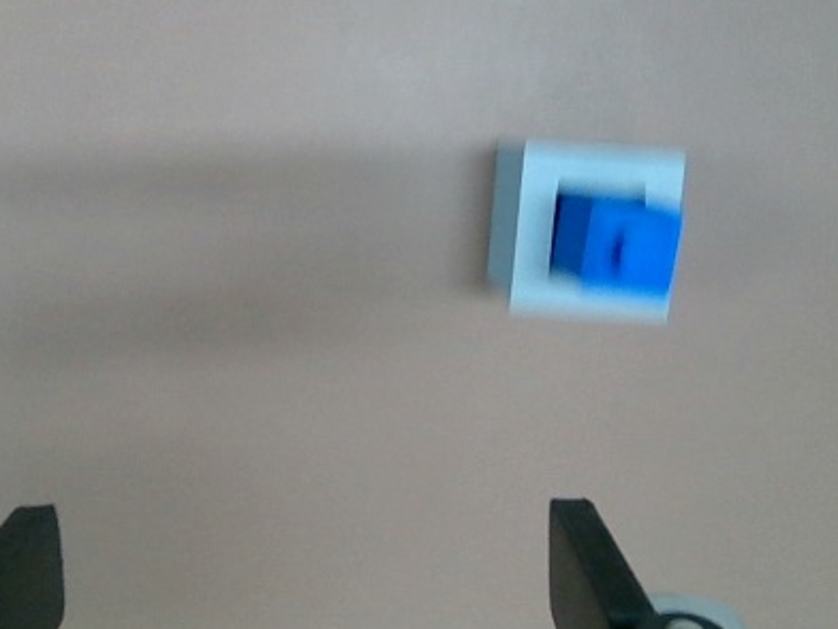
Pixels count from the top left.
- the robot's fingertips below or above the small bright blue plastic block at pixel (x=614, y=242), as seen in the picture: Below.
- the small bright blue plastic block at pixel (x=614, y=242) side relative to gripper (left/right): Right.
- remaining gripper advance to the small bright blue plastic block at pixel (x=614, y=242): 25 cm.
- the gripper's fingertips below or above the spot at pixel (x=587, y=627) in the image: Above.
